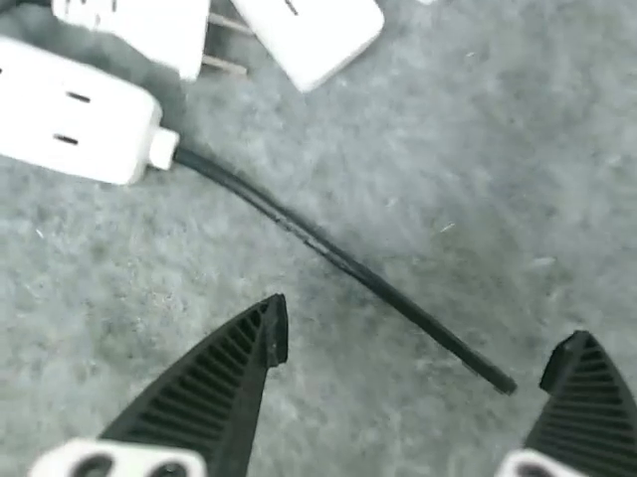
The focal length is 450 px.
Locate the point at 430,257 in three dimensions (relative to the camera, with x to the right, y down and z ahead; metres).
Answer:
(0.036, 0.007, 0.156)

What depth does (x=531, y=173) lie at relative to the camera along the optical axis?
0.16 metres

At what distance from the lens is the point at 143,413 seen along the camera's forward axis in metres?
0.08

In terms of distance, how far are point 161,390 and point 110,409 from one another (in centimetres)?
7.5

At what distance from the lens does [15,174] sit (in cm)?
14.0

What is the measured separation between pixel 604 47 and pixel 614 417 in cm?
13.4

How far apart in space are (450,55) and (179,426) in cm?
13.9

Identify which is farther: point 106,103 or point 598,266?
point 598,266

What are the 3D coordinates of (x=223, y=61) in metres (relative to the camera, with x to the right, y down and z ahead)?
(-0.034, -0.058, 0.146)

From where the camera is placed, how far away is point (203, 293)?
148 mm

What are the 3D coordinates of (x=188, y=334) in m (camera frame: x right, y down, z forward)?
(-0.046, 0.032, 0.148)

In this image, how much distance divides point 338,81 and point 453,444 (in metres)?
0.13

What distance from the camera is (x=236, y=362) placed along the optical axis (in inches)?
3.90

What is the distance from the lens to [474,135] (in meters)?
0.16

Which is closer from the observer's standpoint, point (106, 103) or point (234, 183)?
point (106, 103)

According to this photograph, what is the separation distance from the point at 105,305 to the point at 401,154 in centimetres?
11.0

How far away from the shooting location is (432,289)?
0.16 meters

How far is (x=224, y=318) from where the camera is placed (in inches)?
5.89

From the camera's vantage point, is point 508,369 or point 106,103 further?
point 508,369

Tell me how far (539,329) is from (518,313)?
0.01 meters

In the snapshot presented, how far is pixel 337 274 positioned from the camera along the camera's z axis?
15.3 centimetres
